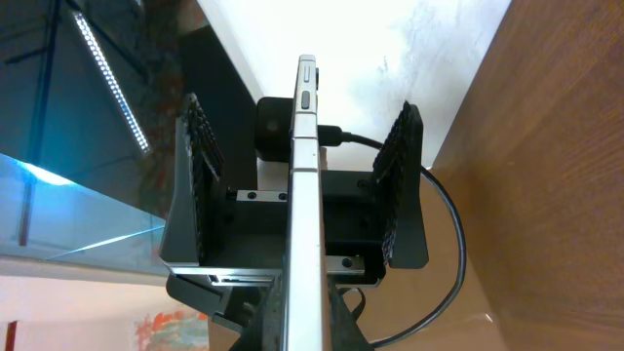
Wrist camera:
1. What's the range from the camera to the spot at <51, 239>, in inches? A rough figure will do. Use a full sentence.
The spot at <51, 239> has a depth from the camera of 34 in.
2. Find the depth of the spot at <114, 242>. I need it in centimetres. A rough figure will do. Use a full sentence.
The camera sees the spot at <114, 242> at a depth of 99 cm.
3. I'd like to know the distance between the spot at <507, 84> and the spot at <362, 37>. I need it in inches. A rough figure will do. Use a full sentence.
The segment joining the spot at <507, 84> and the spot at <362, 37> has a length of 9 in.
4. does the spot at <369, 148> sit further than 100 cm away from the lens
No
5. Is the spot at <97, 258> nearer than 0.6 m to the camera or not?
No
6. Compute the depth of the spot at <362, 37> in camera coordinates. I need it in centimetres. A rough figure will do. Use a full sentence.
Looking through the camera, the spot at <362, 37> is about 43 cm away.
